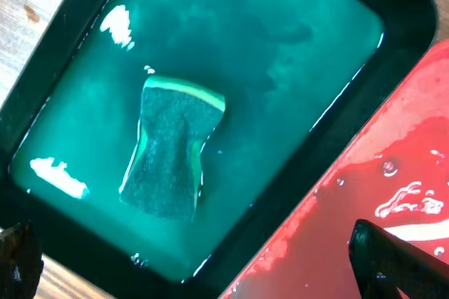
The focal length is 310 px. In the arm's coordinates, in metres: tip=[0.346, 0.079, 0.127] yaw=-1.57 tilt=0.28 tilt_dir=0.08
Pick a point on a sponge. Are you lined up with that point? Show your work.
Sponge: pixel (181, 107)
Going straight down, the gripper lands at: (199, 145)
Gap right in the image ≈ -0.011 m
Gap up in the image ≈ 0.027 m
Image right, in the arm's axes = (cos(yaw), sin(yaw)) = (cos(-1.57), sin(-1.57)) = (0.001, -1.000)
Image up, in the arm's axes = (-sin(yaw), cos(yaw)) = (1.000, 0.001)
Move = gap right × image right + gap up × image up = -0.011 × (0.001, -1.000) + 0.027 × (1.000, 0.001) = (0.027, 0.011) m
Target = tip + move = (0.346, 0.079) + (0.027, 0.011) = (0.373, 0.090) m
Distance to move = √(0.027² + 0.011²) = 0.029 m
Lined up (within 0.02 m)? 0.029 ≥ 0.02, so no
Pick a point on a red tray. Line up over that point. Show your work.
Red tray: pixel (413, 178)
Going straight down, the gripper lands at: (199, 145)
Gap right in the image ≈ 0.163 m
Gap up in the image ≈ -0.028 m
Image right, in the arm's axes = (cos(yaw), sin(yaw)) = (cos(-1.57), sin(-1.57)) = (0.001, -1.000)
Image up, in the arm's axes = (-sin(yaw), cos(yaw)) = (1.000, 0.001)
Move = gap right × image right + gap up × image up = 0.163 × (0.001, -1.000) + (-0.028) × (1.000, 0.001) = (-0.028, -0.163) m
Target = tip + move = (0.346, 0.079) + (-0.028, -0.163) = (0.318, -0.084) m
Distance to move = √((-0.028)² + (-0.163)²) = 0.165 m
Lined up already (within 0.02 m)? 0.165 ≥ 0.02, so no
